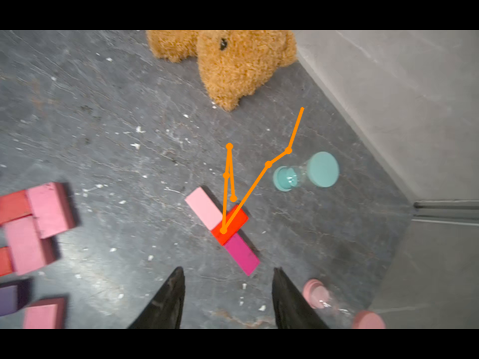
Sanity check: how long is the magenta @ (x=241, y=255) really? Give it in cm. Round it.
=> 6
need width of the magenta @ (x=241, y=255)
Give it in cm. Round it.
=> 3
